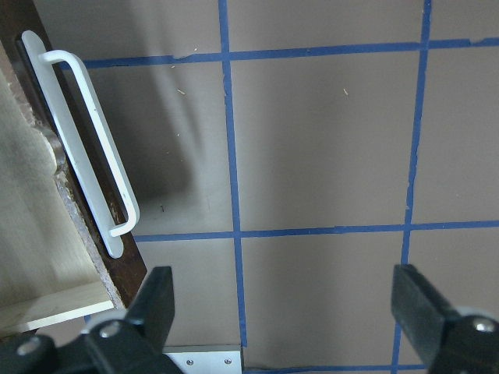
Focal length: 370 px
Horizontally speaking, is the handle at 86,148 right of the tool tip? No
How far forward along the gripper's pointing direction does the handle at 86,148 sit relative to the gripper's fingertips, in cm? 17 cm
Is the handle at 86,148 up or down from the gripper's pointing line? Up
